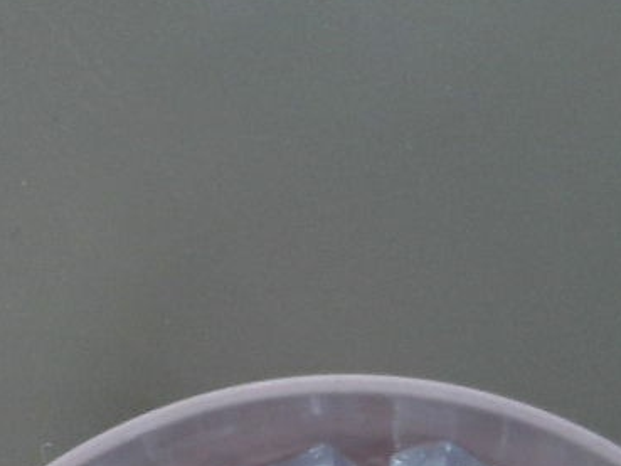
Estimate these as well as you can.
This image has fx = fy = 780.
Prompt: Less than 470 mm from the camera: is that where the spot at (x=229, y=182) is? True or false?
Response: True

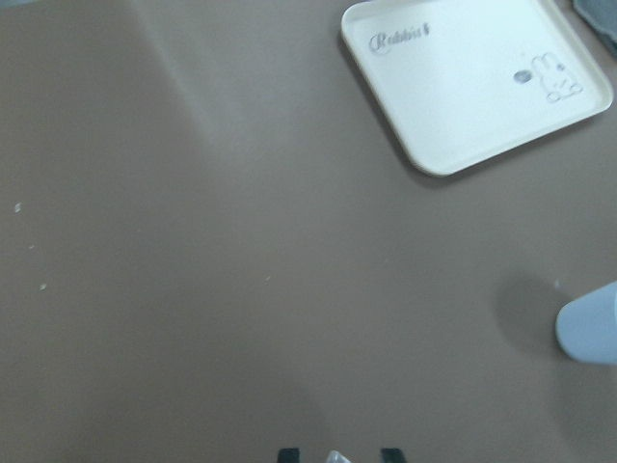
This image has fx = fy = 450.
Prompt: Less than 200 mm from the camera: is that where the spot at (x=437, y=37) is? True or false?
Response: False

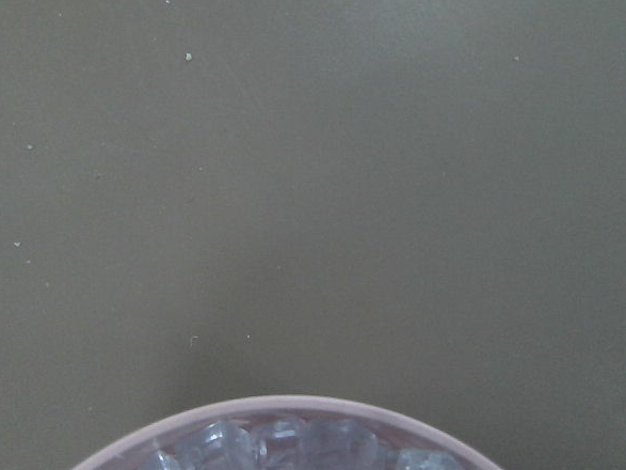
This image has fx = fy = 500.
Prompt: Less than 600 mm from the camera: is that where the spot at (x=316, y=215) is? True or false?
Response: True

